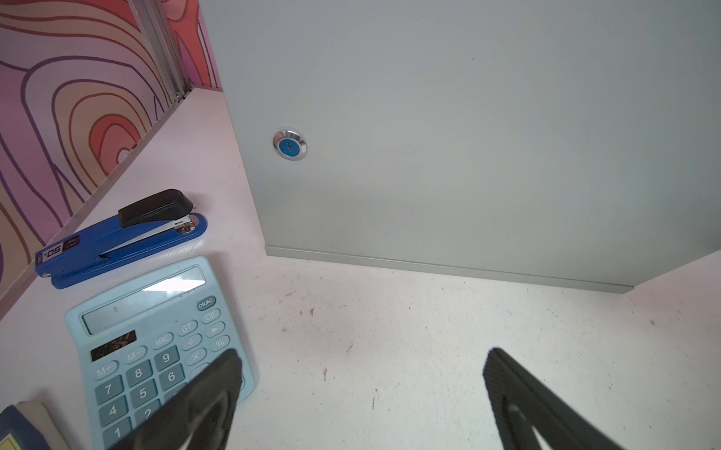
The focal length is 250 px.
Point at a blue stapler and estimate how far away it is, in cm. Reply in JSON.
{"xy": [154, 224], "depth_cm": 29.1}
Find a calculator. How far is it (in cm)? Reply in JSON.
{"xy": [151, 330], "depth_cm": 24.3}
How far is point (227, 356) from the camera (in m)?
0.094
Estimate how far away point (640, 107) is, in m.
0.168
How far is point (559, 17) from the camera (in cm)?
13.3
